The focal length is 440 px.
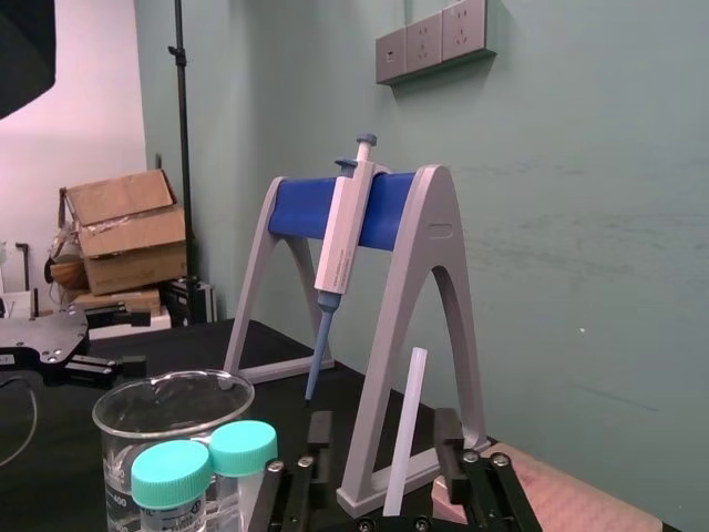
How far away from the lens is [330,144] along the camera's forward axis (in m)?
1.087

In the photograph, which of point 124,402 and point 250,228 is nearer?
point 124,402

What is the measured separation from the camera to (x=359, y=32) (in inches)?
37.89

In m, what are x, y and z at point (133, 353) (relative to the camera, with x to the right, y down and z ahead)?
(-0.358, 0.127, 0.689)

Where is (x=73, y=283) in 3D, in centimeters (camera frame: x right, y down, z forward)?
(-134.3, 4.8, 203.7)

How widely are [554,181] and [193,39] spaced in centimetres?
166.7

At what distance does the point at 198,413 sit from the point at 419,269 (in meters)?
0.195

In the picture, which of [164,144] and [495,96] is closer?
[495,96]

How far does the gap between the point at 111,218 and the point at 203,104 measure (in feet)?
1.896

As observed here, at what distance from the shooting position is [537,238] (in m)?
0.685

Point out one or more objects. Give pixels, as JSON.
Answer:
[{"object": "rod", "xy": [408, 409]}]

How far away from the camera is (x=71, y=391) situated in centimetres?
55.6

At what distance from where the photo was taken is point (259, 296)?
151.4cm

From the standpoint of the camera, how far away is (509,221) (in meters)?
0.721

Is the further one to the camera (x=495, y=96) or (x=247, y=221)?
(x=247, y=221)

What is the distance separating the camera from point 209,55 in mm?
1634

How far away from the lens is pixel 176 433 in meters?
0.229

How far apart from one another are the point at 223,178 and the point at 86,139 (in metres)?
1.214
